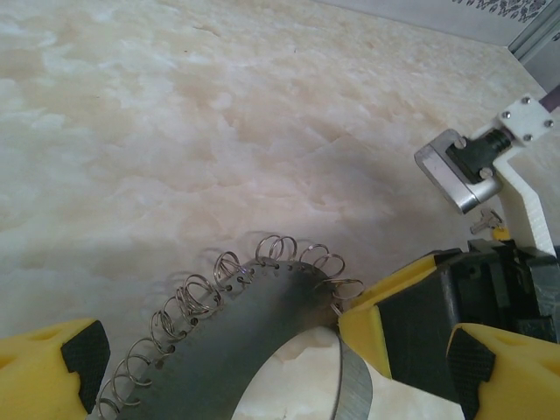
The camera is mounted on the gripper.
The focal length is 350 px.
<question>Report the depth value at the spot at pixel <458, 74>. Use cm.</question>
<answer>50.8 centimetres</answer>
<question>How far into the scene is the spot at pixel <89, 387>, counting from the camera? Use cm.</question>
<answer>8.8 centimetres</answer>
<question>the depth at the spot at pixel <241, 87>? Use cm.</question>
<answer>32.2 centimetres</answer>
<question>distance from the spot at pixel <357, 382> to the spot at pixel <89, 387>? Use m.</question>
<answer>0.168 metres</answer>
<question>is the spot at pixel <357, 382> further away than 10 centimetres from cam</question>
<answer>yes</answer>
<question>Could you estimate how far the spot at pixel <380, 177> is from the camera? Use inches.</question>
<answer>12.6 inches</answer>
